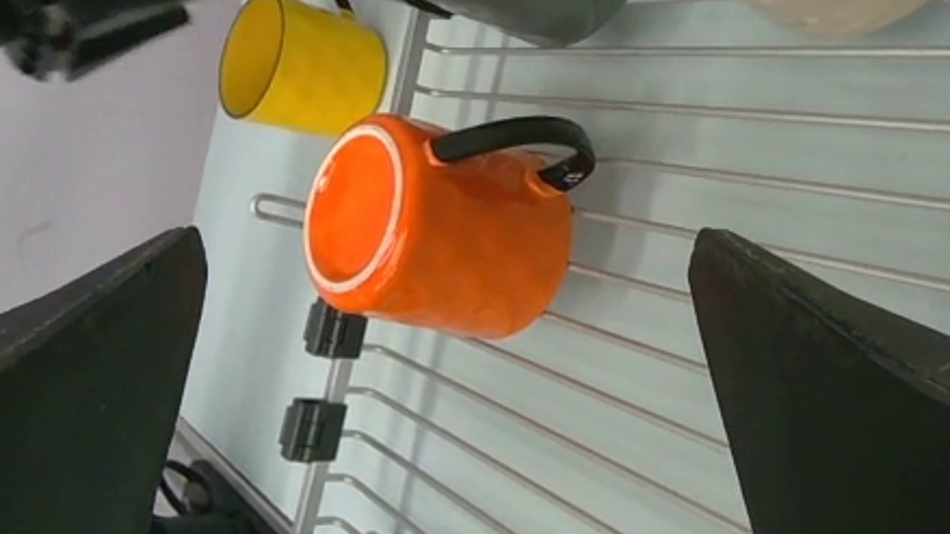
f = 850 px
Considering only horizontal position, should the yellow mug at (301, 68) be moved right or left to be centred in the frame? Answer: right
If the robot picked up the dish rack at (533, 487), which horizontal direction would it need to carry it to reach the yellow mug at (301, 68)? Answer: left
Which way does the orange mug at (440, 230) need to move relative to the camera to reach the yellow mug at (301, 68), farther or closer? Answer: farther
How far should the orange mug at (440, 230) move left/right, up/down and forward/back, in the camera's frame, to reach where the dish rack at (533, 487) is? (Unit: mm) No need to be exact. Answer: right by 43; down by 132; forward by 84
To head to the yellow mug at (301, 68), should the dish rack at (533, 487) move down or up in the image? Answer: up
